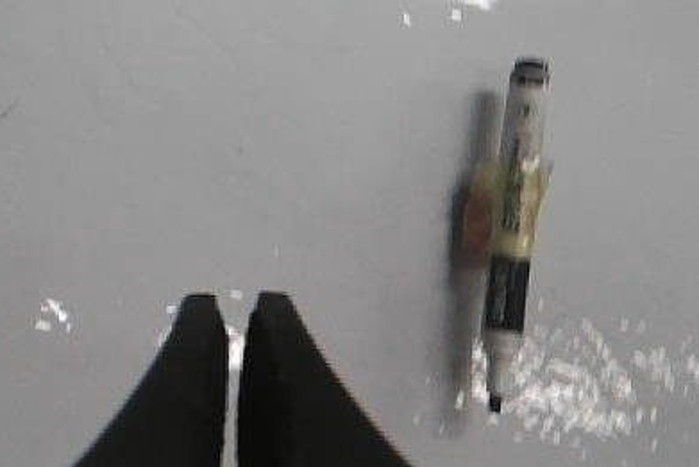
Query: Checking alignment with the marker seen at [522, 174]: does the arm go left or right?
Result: Right.
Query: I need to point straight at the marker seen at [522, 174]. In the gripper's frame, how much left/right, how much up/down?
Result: Right by 104 mm / down by 62 mm.
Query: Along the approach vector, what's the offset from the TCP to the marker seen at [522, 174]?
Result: 189 mm.
